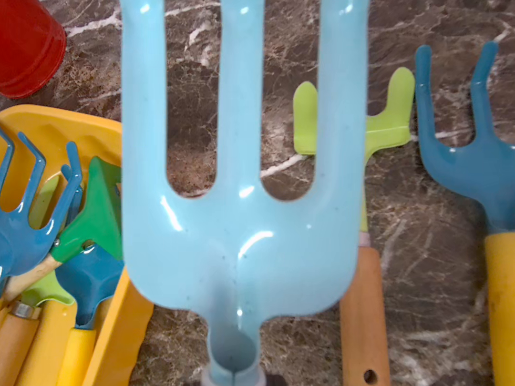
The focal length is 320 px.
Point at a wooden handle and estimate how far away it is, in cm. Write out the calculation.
Position in the image: (365, 350)
Opposite edges: (341, 333), (386, 329)
Span in the image = sqrt((386 - 341)^2 + (333 - 329)^2) = 45 px
Real span: about 2.3 cm
Distance from the camera = focal length * real span / span in the image = 320 * 2.3 / 45 = 16.4 cm
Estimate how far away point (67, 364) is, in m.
0.208
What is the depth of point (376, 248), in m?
0.201
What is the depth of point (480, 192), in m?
0.183
